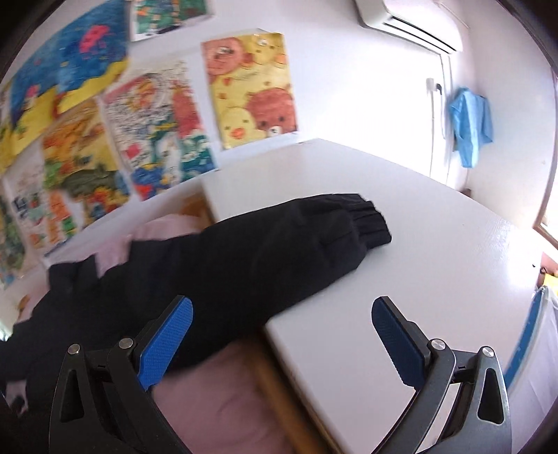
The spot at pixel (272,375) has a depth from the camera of 20.3 cm.
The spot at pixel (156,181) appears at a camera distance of 53.4 cm.
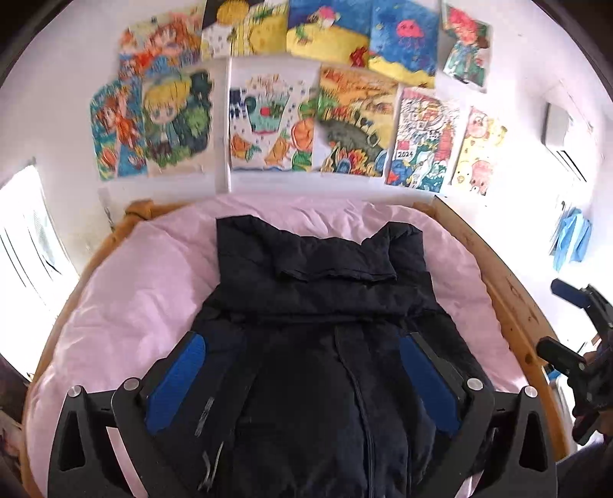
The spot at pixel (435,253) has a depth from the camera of 57.0 cm.
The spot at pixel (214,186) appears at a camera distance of 72.7 cm.
